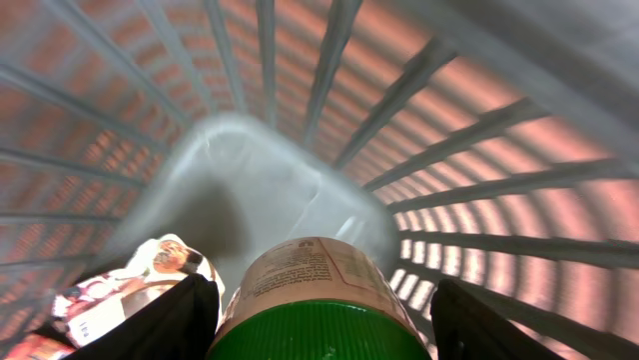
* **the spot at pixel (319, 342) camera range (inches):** 2.5
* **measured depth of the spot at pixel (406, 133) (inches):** 6.6
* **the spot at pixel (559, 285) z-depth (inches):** 5.6
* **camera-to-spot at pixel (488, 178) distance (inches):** 6.3
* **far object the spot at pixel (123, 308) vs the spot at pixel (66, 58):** spot at pixel (123, 308)
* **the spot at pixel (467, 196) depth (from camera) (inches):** 7.3
